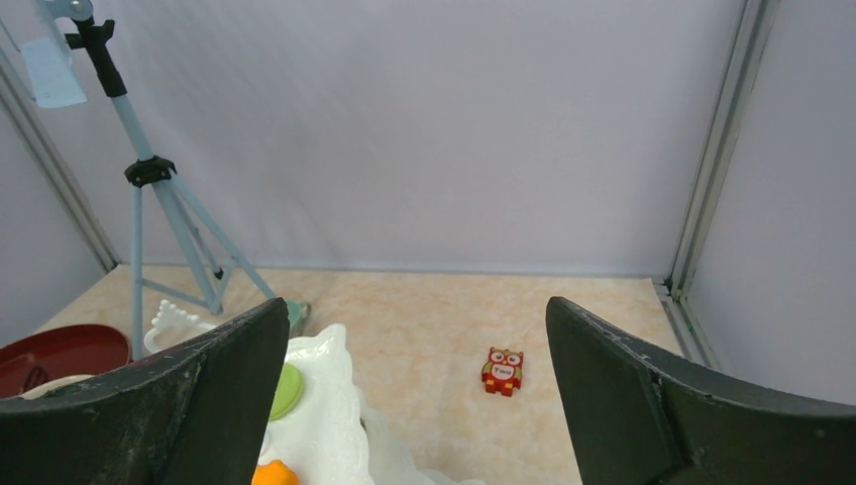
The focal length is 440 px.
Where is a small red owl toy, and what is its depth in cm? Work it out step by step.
Pixel: (504, 368)
Edges: (482, 367), (522, 376)
Span in the image = √((522 - 482)² + (376 - 367)²) = 41 px
Physical span ≈ 5.5 cm
Depth = focal length × physical span / span in the image = 440 × 5.5 / 41 = 59.0 cm
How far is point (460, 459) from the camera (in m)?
0.521
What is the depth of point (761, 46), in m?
0.566
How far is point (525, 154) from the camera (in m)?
0.720
